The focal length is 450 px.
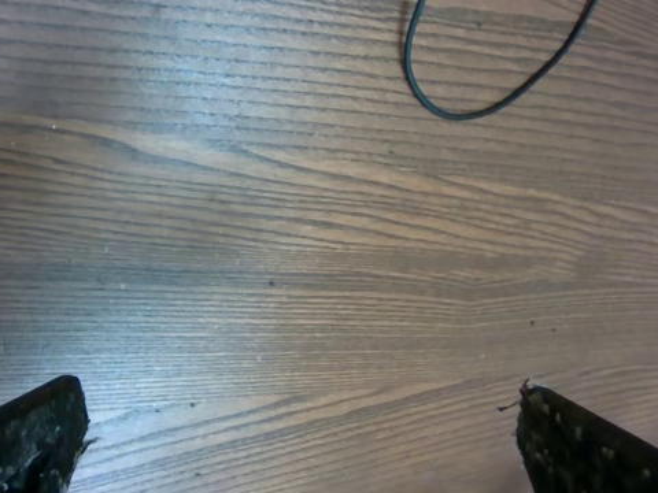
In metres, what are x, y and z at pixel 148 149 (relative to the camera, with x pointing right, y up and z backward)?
(-0.093, 0.050, -0.225)

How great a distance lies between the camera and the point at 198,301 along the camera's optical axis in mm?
260

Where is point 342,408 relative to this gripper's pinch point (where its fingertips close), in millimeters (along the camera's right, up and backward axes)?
(15, -87, -236)

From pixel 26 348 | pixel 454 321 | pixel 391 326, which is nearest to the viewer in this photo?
pixel 26 348

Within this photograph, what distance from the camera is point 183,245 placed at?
247 mm

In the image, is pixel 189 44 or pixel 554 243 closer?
pixel 189 44

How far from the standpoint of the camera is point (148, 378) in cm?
26.1

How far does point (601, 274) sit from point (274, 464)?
327mm

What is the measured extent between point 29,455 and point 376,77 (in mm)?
248

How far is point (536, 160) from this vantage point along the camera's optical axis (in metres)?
0.338

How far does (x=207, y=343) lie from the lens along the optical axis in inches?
10.64

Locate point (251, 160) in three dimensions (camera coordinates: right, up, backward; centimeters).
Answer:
(-4.4, 4.8, -24.9)

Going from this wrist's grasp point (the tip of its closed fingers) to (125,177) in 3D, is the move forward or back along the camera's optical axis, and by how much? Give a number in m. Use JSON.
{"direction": "forward", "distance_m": 0.129}

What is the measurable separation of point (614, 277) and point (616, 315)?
0.146 feet

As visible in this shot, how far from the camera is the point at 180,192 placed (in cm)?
23.8

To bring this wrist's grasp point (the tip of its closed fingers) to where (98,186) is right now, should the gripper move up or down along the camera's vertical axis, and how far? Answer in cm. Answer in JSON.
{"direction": "up", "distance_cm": 6.4}

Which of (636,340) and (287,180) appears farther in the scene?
(636,340)

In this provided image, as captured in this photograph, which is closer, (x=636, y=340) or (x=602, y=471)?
(x=602, y=471)

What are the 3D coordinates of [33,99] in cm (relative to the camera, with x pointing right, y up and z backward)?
(-13.7, 6.8, -19.8)

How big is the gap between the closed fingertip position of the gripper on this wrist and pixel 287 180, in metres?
0.183

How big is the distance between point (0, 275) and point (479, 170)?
29.7cm

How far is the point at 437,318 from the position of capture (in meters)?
0.343

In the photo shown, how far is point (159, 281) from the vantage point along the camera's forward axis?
0.811 feet

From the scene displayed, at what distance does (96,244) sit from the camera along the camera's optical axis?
0.228m

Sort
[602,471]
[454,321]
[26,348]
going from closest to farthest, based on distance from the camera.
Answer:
[602,471]
[26,348]
[454,321]

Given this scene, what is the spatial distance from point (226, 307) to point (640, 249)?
38.6 cm

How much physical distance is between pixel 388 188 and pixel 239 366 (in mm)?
150
